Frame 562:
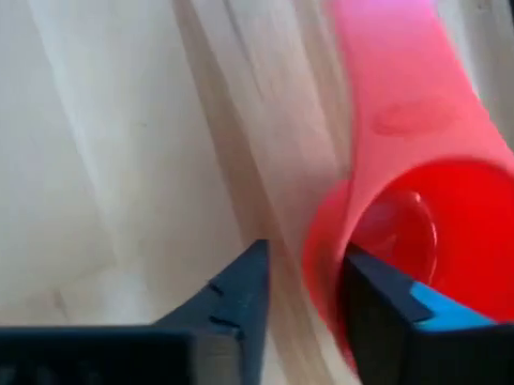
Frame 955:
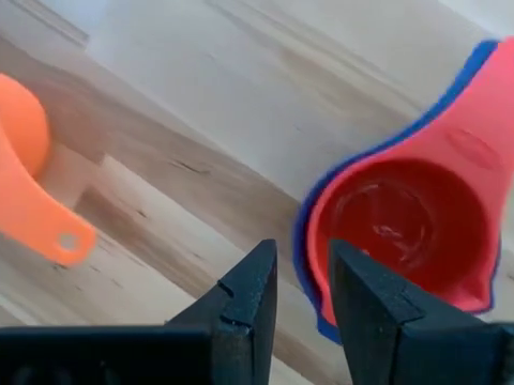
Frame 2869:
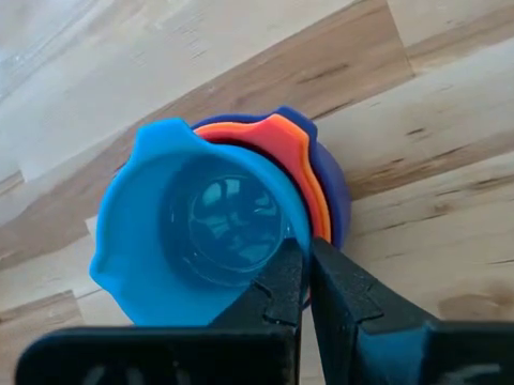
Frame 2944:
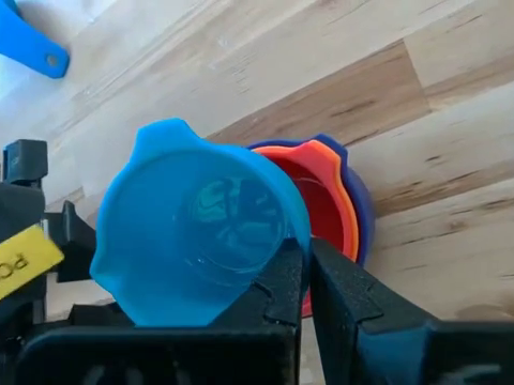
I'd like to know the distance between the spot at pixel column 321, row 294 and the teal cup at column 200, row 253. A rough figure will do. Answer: 7cm
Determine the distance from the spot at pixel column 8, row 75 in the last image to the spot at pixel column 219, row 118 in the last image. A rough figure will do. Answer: 26cm
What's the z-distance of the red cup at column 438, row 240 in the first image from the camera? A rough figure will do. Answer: 12cm
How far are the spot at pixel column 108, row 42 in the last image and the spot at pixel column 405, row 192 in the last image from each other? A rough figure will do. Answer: 26cm
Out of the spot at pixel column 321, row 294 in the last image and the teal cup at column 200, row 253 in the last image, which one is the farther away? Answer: the teal cup at column 200, row 253 in the last image
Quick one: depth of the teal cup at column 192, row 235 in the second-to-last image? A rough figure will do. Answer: 14cm
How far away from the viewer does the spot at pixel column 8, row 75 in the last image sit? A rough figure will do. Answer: 36cm
